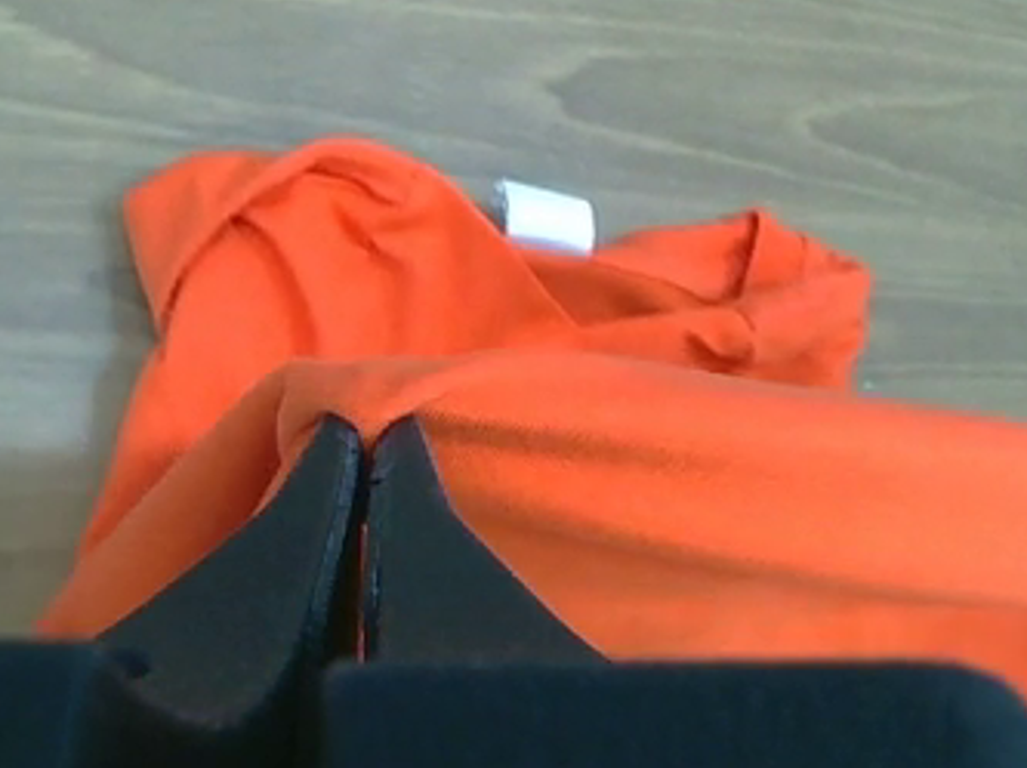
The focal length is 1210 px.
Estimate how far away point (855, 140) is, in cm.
43.5
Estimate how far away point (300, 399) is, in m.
0.158
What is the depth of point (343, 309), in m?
0.317
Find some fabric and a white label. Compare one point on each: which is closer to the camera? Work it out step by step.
Fabric: pixel (649, 430), depth ~ 17.4 cm
White label: pixel (547, 220), depth ~ 36.2 cm
Comparison: 17.4 < 36.2
Closer to the camera: fabric
